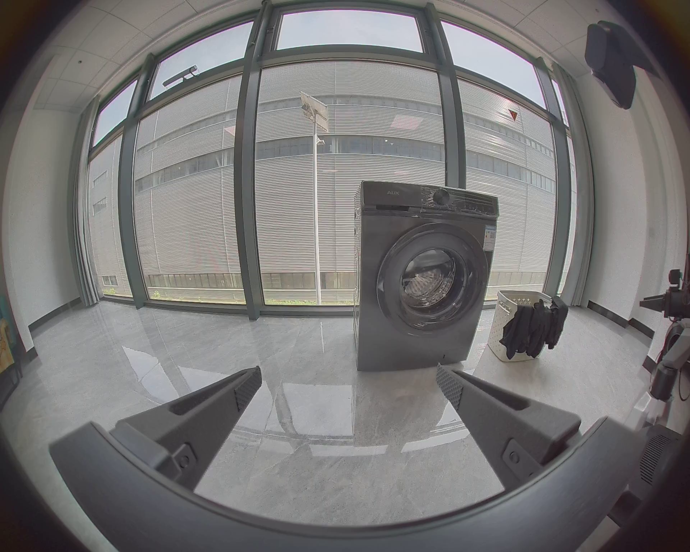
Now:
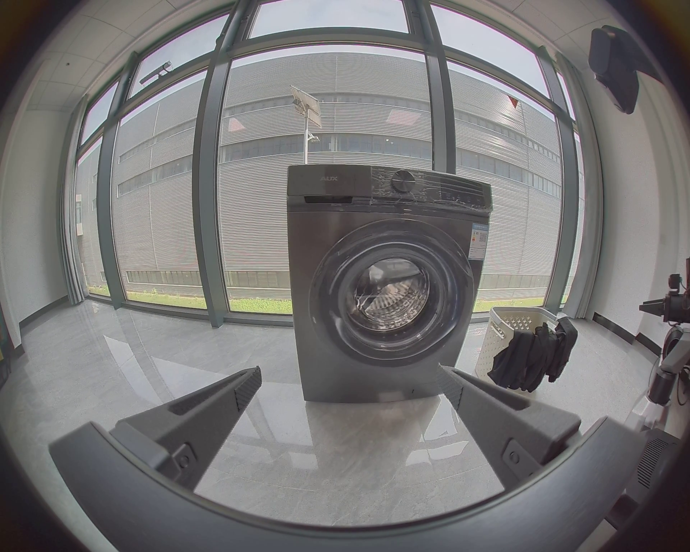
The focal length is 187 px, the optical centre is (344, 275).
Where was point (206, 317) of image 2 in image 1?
[242, 311]
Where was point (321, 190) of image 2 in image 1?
[387, 201]
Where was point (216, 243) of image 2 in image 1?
[254, 241]
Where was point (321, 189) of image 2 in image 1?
[387, 201]
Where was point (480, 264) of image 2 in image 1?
[490, 256]
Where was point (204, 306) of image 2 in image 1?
[239, 301]
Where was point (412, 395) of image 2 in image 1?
[441, 360]
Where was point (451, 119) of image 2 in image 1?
[463, 136]
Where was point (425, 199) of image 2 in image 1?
[455, 209]
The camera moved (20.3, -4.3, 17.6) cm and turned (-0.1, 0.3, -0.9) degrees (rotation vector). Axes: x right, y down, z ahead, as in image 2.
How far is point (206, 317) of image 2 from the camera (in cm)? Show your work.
Match in image 1: (242, 311)
Lens distortion: too large to triangulate
Depth ≈ 121.2 cm
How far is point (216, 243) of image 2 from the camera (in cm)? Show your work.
Match in image 1: (254, 241)
Lens distortion: too large to triangulate
Depth ≈ 110.5 cm
